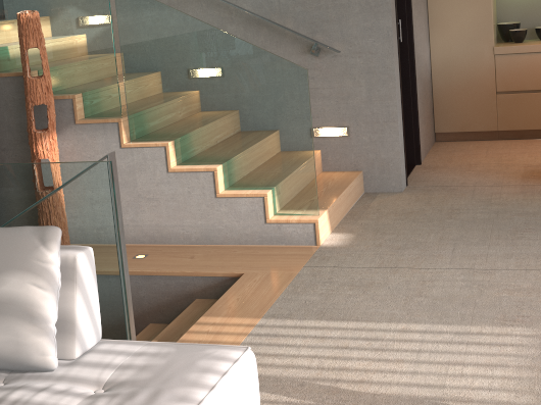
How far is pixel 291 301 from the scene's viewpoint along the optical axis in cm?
480

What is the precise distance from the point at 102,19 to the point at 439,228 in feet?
8.53

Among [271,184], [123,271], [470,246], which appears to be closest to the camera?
[123,271]

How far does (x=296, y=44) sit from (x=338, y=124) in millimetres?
704

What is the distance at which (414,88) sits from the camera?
25.3ft

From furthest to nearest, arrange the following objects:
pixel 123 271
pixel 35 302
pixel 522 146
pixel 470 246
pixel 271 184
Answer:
pixel 522 146 → pixel 271 184 → pixel 470 246 → pixel 123 271 → pixel 35 302

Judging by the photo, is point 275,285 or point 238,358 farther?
point 275,285

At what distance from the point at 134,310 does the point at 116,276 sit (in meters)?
1.81

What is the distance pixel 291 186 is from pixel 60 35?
1.87m

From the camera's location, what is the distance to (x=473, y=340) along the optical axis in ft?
13.5

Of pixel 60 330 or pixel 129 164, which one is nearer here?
pixel 60 330

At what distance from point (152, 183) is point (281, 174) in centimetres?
87

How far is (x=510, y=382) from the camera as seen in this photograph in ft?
12.1

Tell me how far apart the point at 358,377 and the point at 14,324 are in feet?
4.79

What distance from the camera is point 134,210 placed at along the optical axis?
6.07m

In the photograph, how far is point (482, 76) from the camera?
8.55 m

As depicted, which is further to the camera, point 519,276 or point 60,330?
point 519,276

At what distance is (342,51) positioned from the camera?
268 inches

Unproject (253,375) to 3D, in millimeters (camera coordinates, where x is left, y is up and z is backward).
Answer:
(60, -610, -3254)

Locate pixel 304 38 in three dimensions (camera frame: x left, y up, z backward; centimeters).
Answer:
(-26, 127, -688)

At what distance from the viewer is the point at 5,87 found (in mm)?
6132

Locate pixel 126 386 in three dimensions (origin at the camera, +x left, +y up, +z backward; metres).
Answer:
(0.47, -0.60, -3.01)

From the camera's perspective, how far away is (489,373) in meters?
3.77
